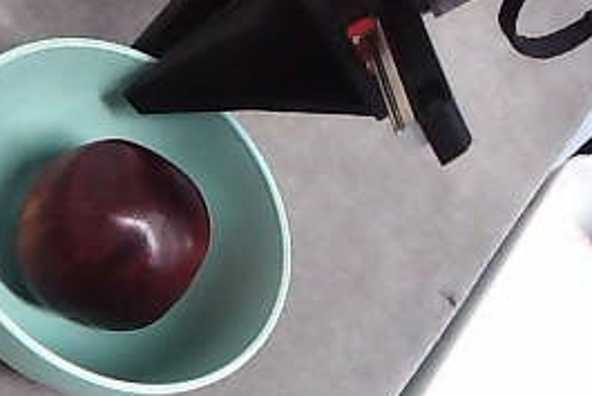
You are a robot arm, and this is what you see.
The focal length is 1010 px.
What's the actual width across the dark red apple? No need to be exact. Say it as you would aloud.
six centimetres
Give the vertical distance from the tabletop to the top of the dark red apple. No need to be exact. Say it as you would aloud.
six centimetres
